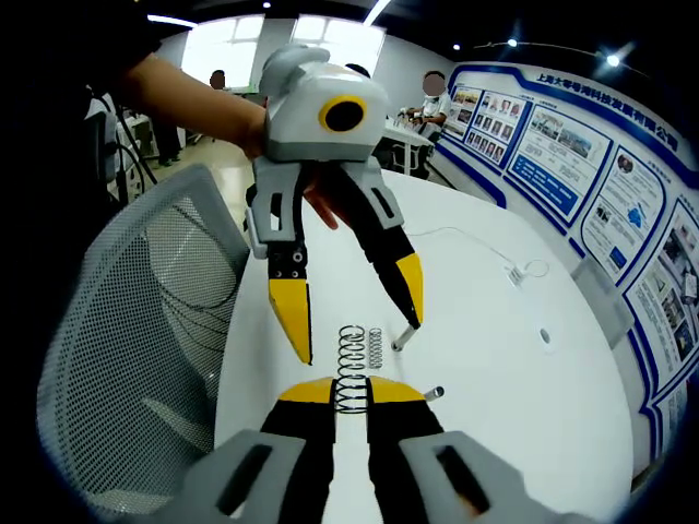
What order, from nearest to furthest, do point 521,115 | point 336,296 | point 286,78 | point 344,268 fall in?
point 286,78
point 336,296
point 344,268
point 521,115

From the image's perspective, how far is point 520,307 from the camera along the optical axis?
16.41 inches

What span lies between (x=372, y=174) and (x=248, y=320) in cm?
22.1

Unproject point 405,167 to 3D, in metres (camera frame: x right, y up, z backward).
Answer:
(0.530, 1.047, -2.136)

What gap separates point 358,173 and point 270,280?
0.318ft

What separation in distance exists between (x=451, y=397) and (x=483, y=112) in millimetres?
3843

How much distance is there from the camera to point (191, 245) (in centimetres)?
24.4

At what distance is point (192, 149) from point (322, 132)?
12.996 feet

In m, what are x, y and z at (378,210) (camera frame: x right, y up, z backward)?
(0.017, 0.041, -0.154)

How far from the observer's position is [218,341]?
27.0 centimetres

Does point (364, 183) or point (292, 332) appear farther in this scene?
point (364, 183)

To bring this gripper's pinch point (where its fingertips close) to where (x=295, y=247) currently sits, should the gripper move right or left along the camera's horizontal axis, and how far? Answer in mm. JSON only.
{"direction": "left", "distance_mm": 37}

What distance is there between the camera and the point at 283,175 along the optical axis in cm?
13.5

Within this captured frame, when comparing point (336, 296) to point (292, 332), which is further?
point (336, 296)

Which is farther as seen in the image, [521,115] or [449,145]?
[449,145]

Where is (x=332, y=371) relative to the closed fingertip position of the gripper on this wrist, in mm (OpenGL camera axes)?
(-28, -53, -117)

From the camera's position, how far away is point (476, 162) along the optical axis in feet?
9.19

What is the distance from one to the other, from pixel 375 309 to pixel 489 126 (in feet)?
11.63

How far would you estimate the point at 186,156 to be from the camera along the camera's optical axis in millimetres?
2350

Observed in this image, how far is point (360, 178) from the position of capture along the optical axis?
0.511ft

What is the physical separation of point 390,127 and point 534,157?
5.538 ft

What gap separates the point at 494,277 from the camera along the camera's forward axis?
0.47 meters

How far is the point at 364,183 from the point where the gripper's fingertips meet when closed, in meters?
0.13

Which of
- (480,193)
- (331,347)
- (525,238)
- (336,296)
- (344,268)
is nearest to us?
(331,347)

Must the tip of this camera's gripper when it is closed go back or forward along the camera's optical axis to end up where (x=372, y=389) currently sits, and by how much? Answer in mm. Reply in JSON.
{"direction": "back", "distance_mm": 26}

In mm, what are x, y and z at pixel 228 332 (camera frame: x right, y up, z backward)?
(-150, -74, -241)

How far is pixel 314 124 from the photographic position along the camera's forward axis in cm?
11.2
